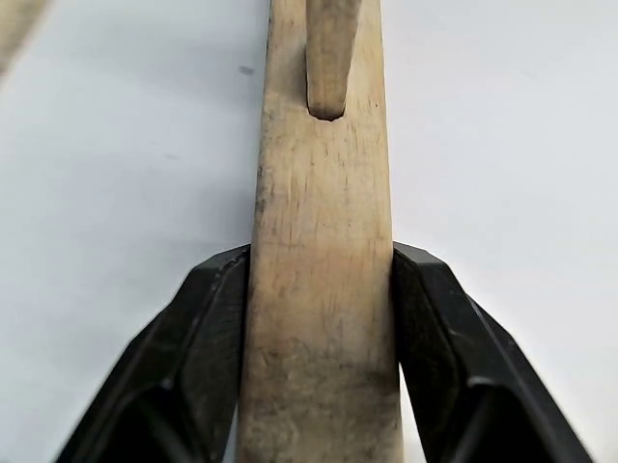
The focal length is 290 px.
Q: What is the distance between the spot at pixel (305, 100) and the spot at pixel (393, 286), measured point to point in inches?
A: 2.3 inches
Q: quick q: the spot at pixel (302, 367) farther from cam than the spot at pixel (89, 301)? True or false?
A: false
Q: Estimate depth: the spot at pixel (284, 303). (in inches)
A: 3.0 inches
